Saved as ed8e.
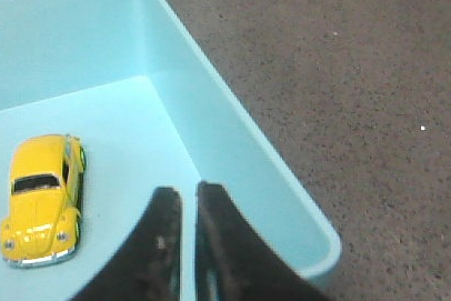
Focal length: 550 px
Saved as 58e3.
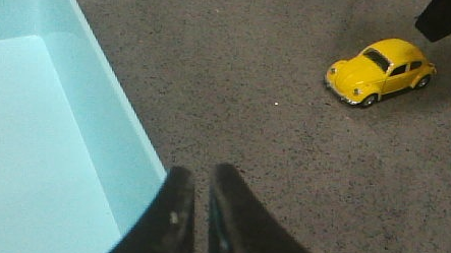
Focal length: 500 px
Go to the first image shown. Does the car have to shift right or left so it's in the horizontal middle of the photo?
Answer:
right
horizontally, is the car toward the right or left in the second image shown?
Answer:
right
